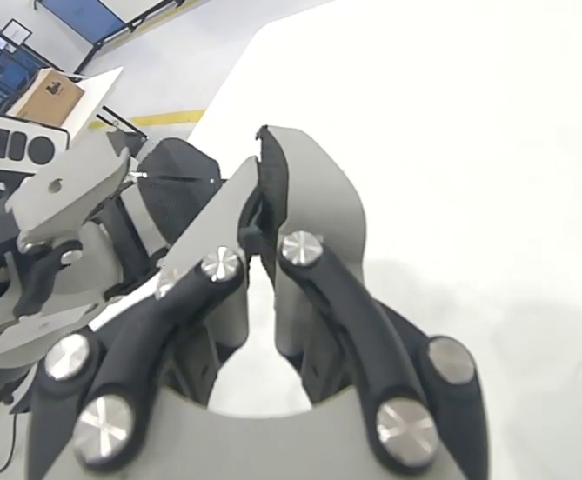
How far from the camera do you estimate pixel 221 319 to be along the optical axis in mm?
90

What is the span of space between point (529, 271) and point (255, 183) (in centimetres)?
21.9

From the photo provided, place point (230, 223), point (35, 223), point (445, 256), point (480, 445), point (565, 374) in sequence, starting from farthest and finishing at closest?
point (445, 256), point (565, 374), point (35, 223), point (230, 223), point (480, 445)

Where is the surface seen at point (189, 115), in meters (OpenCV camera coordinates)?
(-0.708, -0.878, 2.562)

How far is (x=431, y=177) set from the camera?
0.326 m

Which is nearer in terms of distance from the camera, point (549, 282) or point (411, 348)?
point (411, 348)

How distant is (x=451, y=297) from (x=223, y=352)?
22.6cm

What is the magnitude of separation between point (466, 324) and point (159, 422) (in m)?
0.246

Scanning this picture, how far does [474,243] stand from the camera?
285 millimetres

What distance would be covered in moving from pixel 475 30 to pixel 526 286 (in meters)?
0.252

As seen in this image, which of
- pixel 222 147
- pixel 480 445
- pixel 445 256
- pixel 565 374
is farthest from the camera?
pixel 222 147

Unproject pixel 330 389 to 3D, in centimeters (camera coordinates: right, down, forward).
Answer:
(0.8, 2.8, 8.7)

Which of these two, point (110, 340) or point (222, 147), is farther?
point (222, 147)

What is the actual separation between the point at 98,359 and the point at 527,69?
36.2 centimetres

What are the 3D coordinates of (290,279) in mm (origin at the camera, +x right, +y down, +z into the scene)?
(0, 7, 89)

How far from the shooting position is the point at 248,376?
0.377m

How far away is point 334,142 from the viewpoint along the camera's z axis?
41.3 cm

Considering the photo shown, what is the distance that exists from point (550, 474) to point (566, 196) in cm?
15.5

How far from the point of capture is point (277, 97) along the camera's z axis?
0.519m

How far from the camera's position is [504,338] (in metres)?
0.256

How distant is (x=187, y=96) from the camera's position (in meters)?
2.705

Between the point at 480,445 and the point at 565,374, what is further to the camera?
the point at 565,374

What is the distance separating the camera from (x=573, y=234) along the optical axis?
24.6 centimetres
